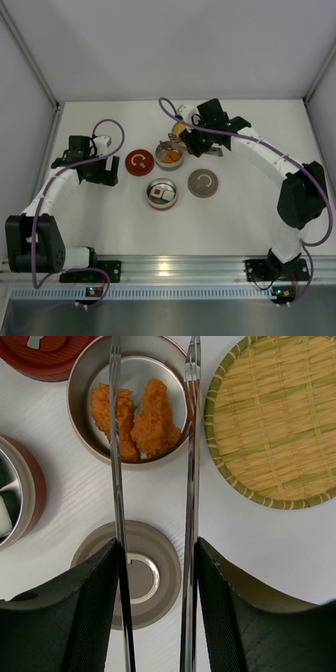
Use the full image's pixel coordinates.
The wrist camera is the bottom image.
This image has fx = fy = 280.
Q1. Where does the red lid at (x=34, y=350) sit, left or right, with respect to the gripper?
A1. Left

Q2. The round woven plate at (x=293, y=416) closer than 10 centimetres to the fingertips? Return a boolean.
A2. False

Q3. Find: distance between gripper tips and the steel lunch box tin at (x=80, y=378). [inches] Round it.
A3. 6 inches

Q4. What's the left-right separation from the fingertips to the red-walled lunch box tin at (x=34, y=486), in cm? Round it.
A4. Left by 11 centimetres

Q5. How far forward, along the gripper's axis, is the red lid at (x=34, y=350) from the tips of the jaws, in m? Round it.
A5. 0.19 metres

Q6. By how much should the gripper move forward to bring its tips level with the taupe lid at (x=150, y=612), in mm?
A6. 20 millimetres

